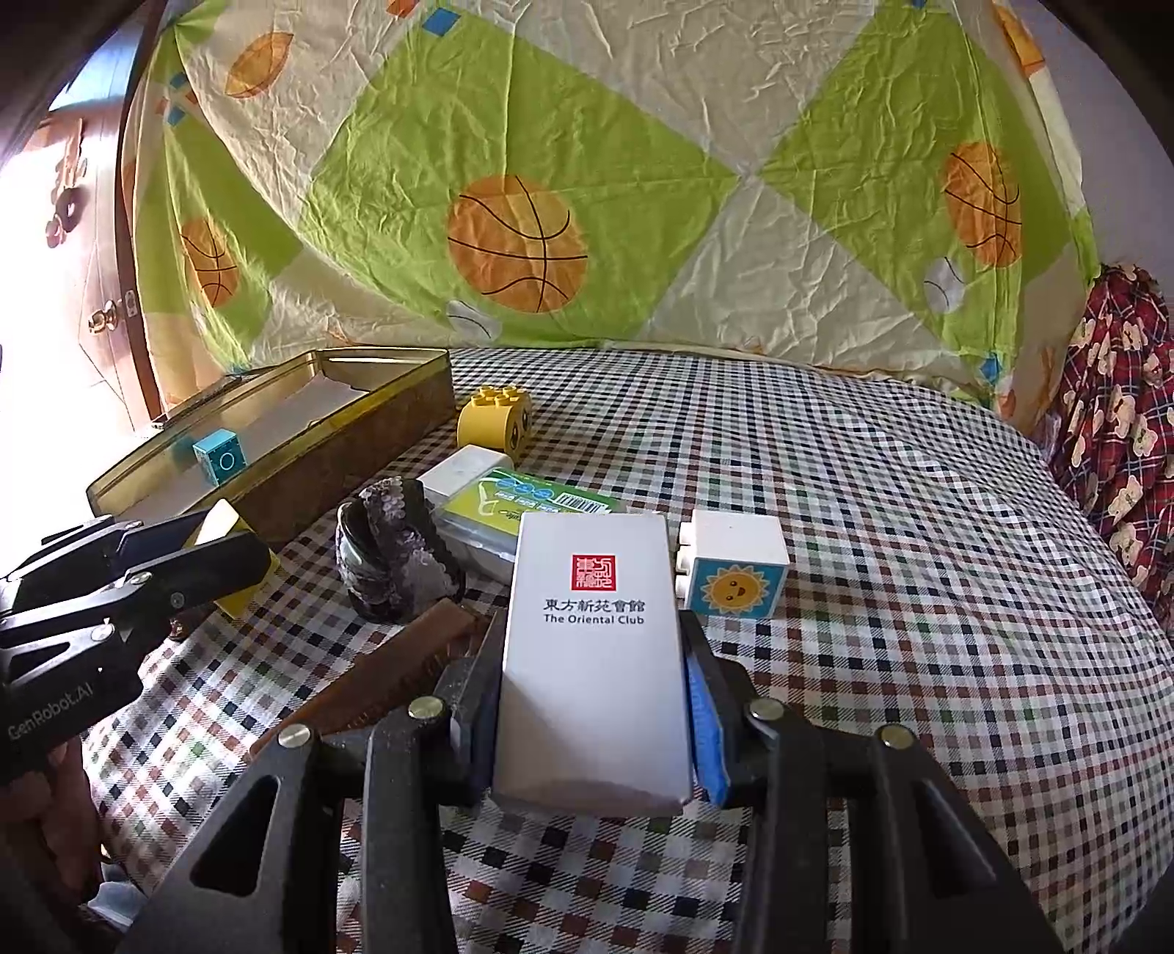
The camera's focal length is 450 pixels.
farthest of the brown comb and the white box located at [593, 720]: the brown comb
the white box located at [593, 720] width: 4 cm
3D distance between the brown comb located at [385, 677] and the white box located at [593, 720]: 8 cm
